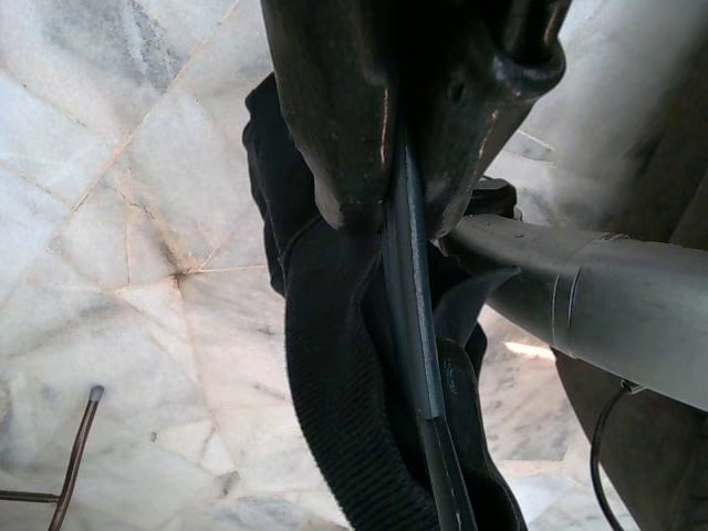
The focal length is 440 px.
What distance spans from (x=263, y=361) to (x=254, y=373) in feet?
0.135

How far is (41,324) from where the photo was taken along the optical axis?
2.997 ft

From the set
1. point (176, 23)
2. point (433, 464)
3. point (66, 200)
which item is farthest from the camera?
point (66, 200)

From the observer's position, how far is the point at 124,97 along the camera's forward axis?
2.398 feet

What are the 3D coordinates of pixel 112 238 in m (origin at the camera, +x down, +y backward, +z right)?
(-0.065, -0.843, -0.468)

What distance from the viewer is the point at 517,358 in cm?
103.9

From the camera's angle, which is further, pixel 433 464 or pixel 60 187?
pixel 60 187

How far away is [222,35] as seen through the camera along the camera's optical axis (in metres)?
0.703

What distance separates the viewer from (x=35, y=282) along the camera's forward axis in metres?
0.871

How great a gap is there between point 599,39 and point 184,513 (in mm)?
1486

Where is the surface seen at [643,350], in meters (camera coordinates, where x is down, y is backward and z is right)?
(0.047, -0.262, 0.171)

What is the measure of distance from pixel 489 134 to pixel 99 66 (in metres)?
0.838

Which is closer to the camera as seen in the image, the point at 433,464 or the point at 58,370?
the point at 433,464

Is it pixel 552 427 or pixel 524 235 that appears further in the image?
pixel 552 427

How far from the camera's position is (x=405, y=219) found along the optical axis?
0.070m

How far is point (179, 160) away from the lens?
30.95 inches

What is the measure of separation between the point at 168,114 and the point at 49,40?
0.643ft

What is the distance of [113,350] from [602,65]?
1.128m

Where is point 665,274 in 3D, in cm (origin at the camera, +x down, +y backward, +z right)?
(0.2, -26.2, 18.4)

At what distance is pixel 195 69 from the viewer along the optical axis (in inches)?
28.37

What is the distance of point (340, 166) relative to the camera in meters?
0.066

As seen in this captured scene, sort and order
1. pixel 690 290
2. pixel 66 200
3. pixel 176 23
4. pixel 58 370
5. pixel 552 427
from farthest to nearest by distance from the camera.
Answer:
pixel 552 427 → pixel 58 370 → pixel 66 200 → pixel 176 23 → pixel 690 290
